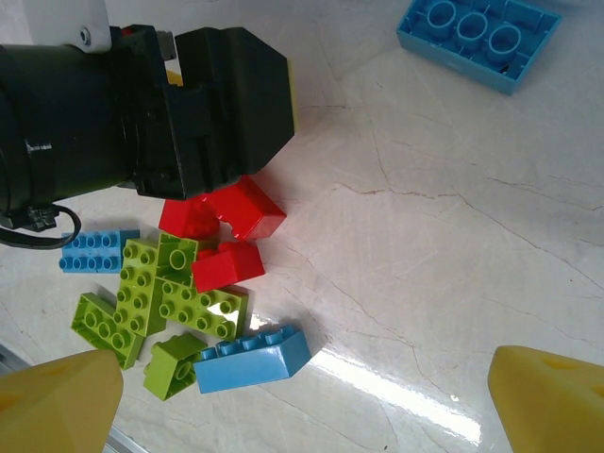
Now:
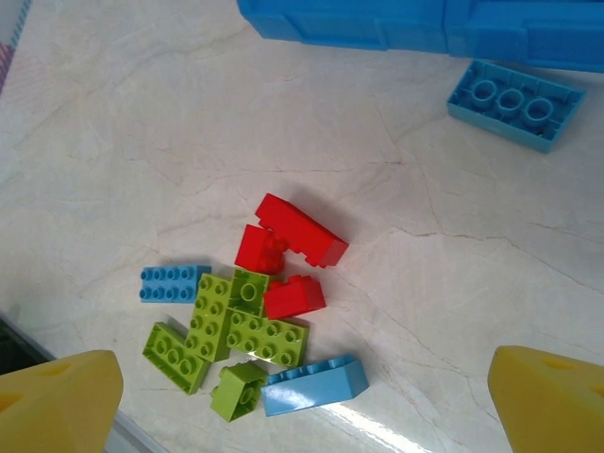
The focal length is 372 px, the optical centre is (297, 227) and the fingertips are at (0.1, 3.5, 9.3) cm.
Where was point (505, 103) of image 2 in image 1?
[466, 31]
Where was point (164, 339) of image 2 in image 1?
[93, 311]
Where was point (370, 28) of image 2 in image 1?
out of view
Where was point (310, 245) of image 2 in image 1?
[236, 216]
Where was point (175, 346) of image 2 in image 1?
[105, 319]
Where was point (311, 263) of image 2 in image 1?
[238, 237]
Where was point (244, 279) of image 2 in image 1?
[173, 244]
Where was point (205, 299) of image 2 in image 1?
[131, 269]
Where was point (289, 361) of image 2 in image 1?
[225, 334]
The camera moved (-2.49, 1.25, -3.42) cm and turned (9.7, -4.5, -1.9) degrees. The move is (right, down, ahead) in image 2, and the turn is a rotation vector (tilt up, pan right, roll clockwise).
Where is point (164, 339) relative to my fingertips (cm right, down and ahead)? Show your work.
In image 1: (93, 311)
Lens distortion: small
With the camera's turn undone = (93, 311) rotated by (-9.7, 4.5, 1.9) degrees = (116, 369)
Disparity in x = 116 - 164 = -48 px
Pixels from centre = 116 - 297 = -181 px
Depth = (focal length * move right - pixels from centre * move ahead) / disparity = (372 * (-2.49) - (-181) * (-3.42)) / (-48) = (-926.28 - 619.02) / (-48) = -1545.3 / (-48) = 32.2 cm
Right of the camera = (x - centre x) * depth / focal length = (164 - 297) * 32.2 / 372 = -11.5 cm
Down from the camera = (y - centre y) * depth / focal length = (339 - 227) * 32.2 / 372 = 9.7 cm
From the fingertips = (right, down, depth) - fingertips = (-11.5, 9.7, 32.2) - (0.1, 3.5, 9.3) = (-11.6, 6.2, 22.9) cm
If I closed now, would that point be between the fingertips? no
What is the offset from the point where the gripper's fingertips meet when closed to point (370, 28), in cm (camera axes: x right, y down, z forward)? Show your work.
In image 1: out of view, so can't triangulate
Estimated depth: about 23.8 cm
Right of the camera: about 4.7 cm
Down from the camera: about -12.9 cm
From the fingertips = (right, down, depth) - fingertips = (4.7, -12.9, 23.8) - (0.1, 3.5, 9.3) = (4.6, -16.4, 14.5) cm
If I closed now, would that point be between the fingertips? no
